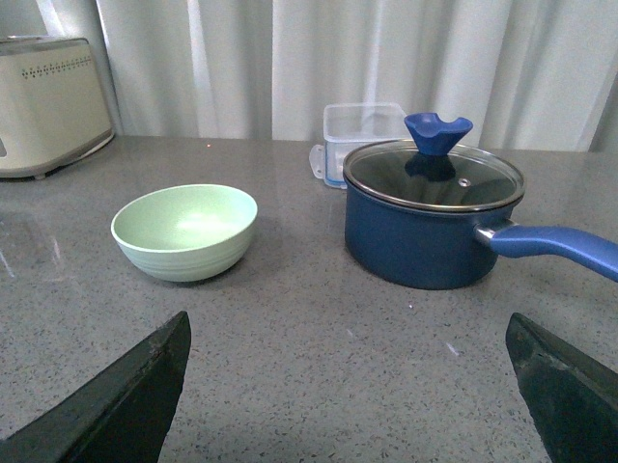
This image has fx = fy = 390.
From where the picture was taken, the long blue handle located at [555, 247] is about 260 mm away.
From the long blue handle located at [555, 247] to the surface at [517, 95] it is 536 mm.
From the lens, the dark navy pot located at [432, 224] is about 311 mm away.
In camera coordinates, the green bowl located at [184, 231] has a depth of 418 mm.
